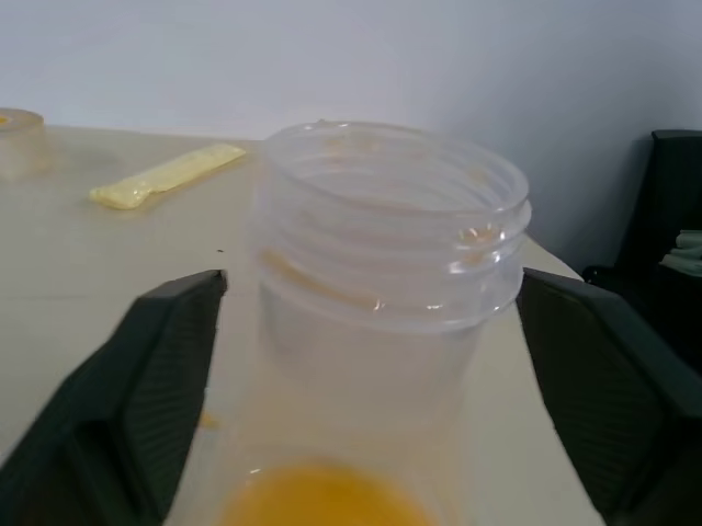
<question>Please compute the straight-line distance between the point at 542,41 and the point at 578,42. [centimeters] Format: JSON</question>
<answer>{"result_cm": 6.4}</answer>
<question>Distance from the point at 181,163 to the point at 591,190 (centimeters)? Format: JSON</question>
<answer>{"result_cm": 79.1}</answer>
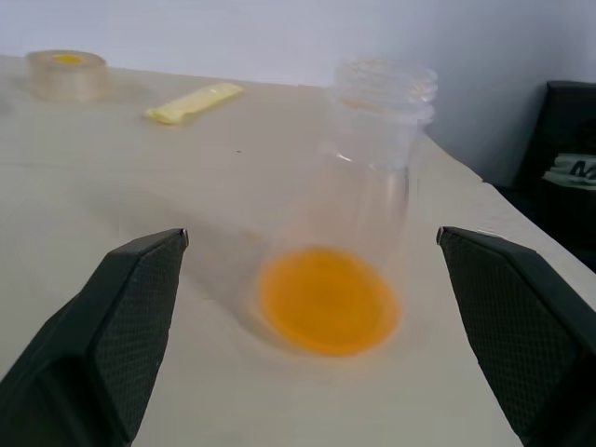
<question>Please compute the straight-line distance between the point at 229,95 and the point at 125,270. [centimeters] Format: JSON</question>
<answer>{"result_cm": 61.0}</answer>
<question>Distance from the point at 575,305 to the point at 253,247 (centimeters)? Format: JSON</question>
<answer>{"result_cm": 26.3}</answer>
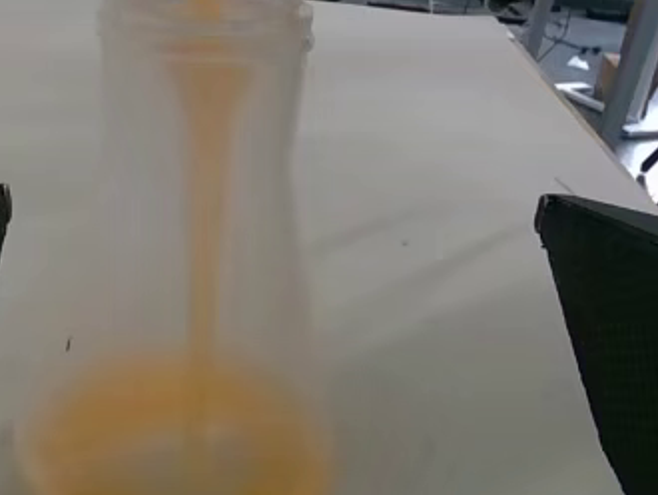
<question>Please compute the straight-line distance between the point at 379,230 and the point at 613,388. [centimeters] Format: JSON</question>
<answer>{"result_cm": 26.0}</answer>
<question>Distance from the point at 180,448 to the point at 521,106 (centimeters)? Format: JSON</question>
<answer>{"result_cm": 39.1}</answer>
